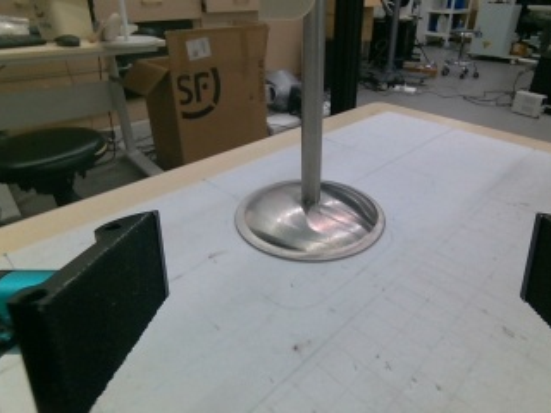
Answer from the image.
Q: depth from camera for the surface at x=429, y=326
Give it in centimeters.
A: About 25.5 cm
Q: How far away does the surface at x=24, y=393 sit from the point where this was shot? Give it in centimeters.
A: About 22.8 cm
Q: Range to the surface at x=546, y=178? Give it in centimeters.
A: About 44.5 cm
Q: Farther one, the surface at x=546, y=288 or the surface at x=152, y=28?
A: The surface at x=152, y=28
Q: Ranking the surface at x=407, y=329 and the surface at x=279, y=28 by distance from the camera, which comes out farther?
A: The surface at x=279, y=28
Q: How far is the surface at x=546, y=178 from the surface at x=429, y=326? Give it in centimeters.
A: About 32.6 cm
